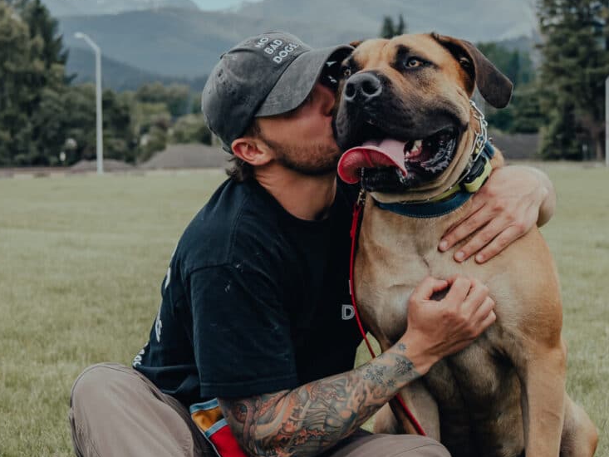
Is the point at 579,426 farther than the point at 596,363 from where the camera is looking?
No

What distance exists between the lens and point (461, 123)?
302 cm

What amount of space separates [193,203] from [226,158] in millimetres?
16936

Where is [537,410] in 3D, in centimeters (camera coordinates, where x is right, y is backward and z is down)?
(79, -283, 62)

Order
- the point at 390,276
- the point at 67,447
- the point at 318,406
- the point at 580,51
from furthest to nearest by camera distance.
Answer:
the point at 580,51 > the point at 67,447 > the point at 390,276 > the point at 318,406

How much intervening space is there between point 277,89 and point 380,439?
1.21m

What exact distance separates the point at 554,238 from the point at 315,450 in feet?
32.1

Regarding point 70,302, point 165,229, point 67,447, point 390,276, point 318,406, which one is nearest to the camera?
point 318,406

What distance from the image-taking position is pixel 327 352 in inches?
120

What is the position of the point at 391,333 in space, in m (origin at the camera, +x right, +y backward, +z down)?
(0.32, -3.07, 0.38)

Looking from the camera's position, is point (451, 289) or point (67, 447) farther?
point (67, 447)

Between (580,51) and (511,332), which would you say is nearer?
(511,332)

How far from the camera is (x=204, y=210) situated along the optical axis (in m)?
2.78

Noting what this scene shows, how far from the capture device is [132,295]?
7.55 meters

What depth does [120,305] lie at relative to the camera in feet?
23.1

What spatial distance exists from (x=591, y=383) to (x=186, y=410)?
2.71m

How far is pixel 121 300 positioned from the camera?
7.29 m

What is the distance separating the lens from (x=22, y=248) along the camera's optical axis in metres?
11.3

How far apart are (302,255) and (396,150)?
53 centimetres

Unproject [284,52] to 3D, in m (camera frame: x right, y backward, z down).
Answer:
(-0.07, -2.84, -0.59)

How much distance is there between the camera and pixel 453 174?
3.07 metres

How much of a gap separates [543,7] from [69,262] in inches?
2548

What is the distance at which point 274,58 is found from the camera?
9.23 feet
